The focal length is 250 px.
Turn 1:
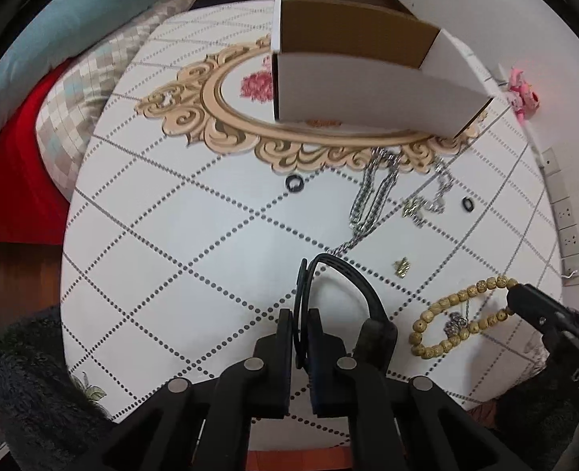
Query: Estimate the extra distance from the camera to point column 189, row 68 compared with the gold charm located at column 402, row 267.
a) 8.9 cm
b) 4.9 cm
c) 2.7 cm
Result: b) 4.9 cm
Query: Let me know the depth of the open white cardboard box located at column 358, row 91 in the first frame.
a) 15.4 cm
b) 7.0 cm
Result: a) 15.4 cm
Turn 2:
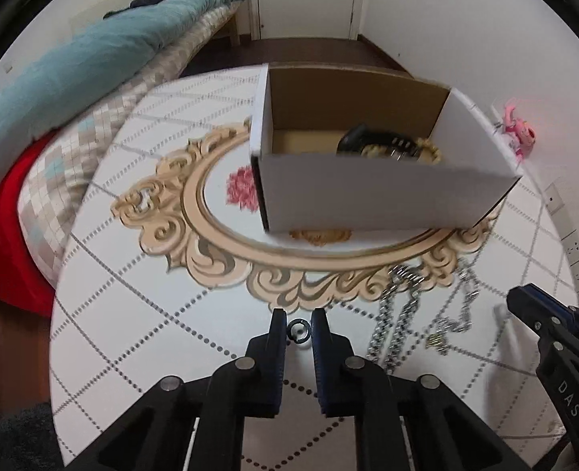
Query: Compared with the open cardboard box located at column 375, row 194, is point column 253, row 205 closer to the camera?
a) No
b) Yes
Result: a) No
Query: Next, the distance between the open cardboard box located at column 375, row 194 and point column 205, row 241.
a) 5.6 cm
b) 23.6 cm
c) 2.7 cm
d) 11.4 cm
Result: d) 11.4 cm
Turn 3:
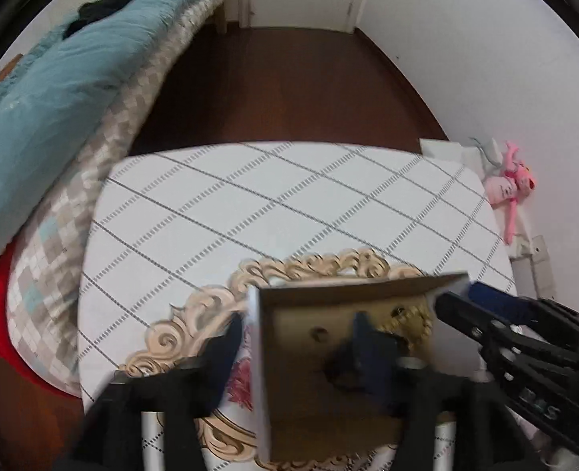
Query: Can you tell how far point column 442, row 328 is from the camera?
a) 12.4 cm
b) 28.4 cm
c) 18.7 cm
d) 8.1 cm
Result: c) 18.7 cm
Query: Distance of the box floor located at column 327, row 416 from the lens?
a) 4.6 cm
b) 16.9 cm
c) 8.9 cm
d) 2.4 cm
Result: b) 16.9 cm
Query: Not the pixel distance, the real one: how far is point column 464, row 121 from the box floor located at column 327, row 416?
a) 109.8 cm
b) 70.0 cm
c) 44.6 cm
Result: a) 109.8 cm
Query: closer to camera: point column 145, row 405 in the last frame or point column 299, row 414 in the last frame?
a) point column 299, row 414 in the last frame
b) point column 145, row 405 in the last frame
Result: b) point column 145, row 405 in the last frame
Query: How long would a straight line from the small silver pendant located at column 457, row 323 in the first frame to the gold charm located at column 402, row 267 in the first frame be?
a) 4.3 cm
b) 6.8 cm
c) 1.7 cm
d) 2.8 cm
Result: b) 6.8 cm
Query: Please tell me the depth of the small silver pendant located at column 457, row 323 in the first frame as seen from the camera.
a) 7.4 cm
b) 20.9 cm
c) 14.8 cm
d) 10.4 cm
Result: c) 14.8 cm
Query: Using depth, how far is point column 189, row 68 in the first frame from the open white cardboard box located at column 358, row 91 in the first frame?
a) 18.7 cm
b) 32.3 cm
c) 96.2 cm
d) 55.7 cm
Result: a) 18.7 cm
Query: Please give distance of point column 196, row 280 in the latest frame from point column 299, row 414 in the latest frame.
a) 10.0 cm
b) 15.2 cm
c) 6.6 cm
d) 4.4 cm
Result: b) 15.2 cm
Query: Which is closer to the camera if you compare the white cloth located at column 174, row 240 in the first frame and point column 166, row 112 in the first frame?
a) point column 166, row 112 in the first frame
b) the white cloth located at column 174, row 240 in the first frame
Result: b) the white cloth located at column 174, row 240 in the first frame
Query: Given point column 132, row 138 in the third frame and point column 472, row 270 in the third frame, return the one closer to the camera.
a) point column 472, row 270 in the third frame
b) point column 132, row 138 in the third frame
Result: a) point column 472, row 270 in the third frame
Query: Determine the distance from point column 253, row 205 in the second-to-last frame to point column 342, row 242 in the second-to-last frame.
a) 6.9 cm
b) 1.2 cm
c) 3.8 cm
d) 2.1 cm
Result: a) 6.9 cm
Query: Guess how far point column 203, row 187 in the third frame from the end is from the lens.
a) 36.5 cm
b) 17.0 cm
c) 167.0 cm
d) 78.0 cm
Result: b) 17.0 cm
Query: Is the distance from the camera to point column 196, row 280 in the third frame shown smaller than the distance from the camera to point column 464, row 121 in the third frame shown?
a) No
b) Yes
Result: b) Yes
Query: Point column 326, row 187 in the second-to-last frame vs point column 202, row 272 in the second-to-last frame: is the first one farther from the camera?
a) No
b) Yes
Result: a) No
